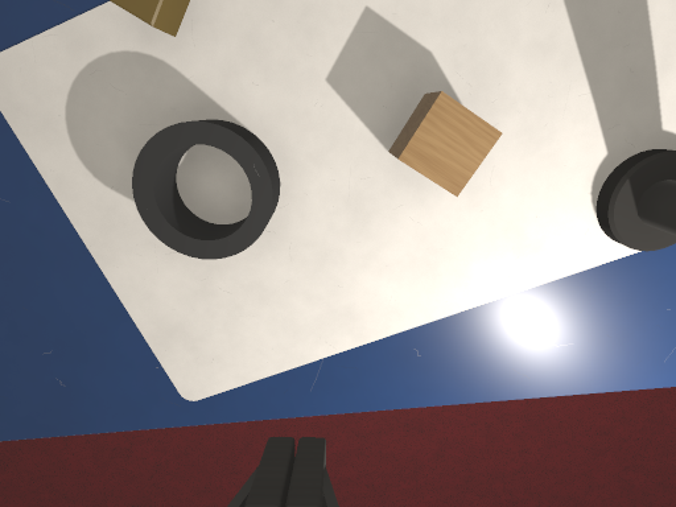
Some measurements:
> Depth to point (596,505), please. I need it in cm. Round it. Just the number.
173
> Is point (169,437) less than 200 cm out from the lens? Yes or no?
yes
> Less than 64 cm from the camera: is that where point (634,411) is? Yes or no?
no
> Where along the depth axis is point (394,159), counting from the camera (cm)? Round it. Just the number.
35
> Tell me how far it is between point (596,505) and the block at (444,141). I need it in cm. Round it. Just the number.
211
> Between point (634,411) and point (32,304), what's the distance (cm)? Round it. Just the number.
194
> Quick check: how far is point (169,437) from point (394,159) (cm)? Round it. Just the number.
162
